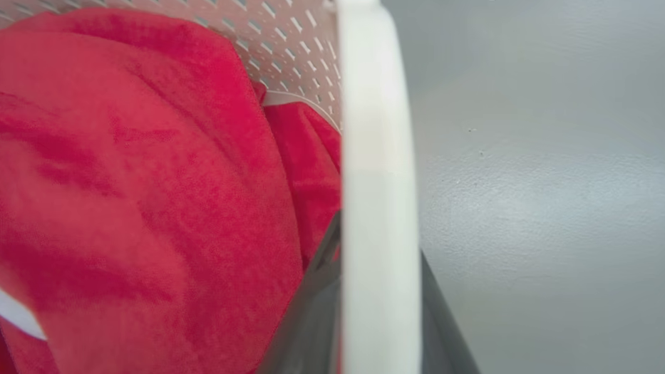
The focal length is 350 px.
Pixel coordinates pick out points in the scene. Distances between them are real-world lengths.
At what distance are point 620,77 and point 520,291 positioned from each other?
142mm

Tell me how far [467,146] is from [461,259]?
7.1 cm

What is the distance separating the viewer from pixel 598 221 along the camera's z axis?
0.591 ft

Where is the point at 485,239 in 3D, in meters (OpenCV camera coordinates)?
(0.090, 0.030, 0.195)

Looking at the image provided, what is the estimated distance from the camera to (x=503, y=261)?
0.624 feet

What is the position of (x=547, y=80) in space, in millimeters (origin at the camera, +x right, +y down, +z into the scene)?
(131, -66, 201)

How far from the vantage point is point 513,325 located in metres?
0.183

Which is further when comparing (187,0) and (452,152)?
(452,152)

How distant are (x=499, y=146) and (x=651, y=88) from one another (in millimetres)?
95

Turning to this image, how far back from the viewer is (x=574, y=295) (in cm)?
17.7

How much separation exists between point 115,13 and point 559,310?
0.261 metres

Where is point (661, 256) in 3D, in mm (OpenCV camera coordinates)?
(184, 38, 167)

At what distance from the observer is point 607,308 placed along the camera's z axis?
0.171 meters

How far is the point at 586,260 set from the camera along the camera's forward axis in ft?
0.584

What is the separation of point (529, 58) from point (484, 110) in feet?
0.138

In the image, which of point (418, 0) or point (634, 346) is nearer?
point (634, 346)

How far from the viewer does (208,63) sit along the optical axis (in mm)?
161

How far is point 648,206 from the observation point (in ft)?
0.571

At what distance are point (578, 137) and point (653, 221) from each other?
0.064 metres

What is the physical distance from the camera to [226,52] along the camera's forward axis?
0.161 m
